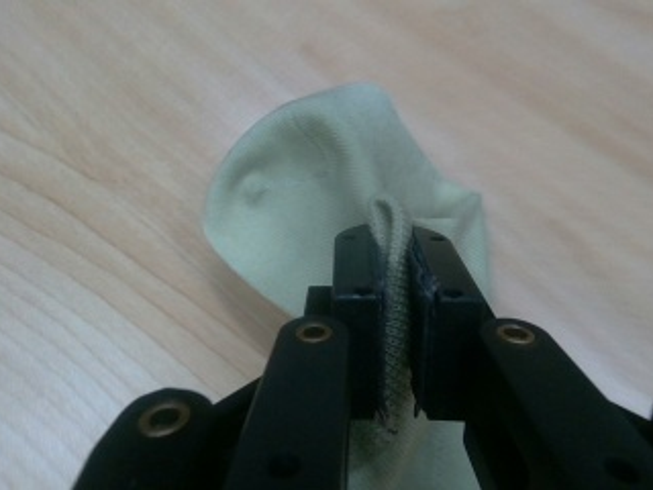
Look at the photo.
Operator: What is the distance between the camera and the pale green sock located at 311,192?
Robot: ~102mm.
Operator: Tell me the distance from the camera to the point at 264,192.
Robot: ~103mm.
Operator: Is the point at 333,137 less than 60mm from the camera? (Y/N)
Robot: N.
Operator: Is the point at 270,68 farther from the camera than the point at 245,168, or is it the other way around?
Robot: The point at 270,68.
Operator: At what distance from the camera does the point at 174,41 appear?
Robot: ~176mm.
Operator: Checking: how far is the point at 23,248 from my camera right now?
Robot: ~145mm.
Operator: Depth estimate for the point at 17,393, please.
Robot: ~130mm.
Operator: how far apart the pale green sock located at 311,192 and the point at 245,168
Robot: ~16mm.
